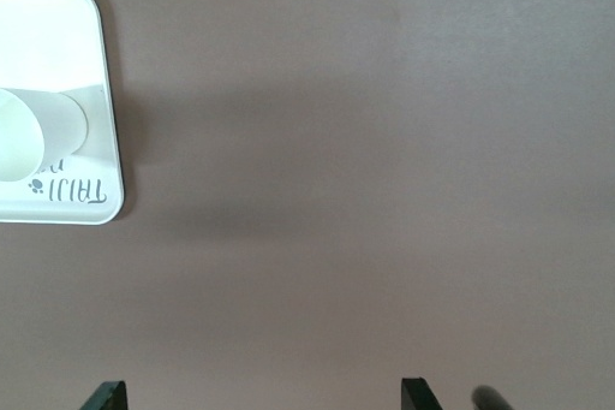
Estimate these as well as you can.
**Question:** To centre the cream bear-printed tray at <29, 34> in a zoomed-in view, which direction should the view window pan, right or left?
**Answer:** left

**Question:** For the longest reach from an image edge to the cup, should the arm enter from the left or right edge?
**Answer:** right

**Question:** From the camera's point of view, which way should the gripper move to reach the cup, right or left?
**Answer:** left

